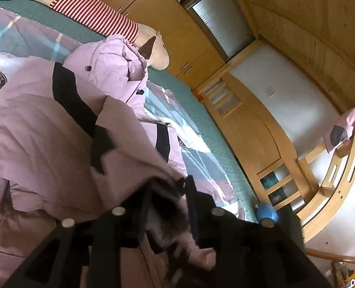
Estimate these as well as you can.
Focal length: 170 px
depth to the blue cup at (266,212)	860 mm
less depth (the spot at (242,48) vs the red-striped shirt at (96,6))	The red-striped shirt at (96,6)
camera proximity the spot at (39,40) vs the spot at (234,64)	The spot at (39,40)
foreground pick, the spot at (258,186) vs the spot at (226,49)	The spot at (258,186)
the spot at (39,40) to the blue cup at (266,212) dist	1327 mm
viewer distance to the spot at (245,99)	1398 mm
depth reading for the spot at (138,259)	207 mm
d(the spot at (245,99), the red-striped shirt at (96,6))	1362 mm
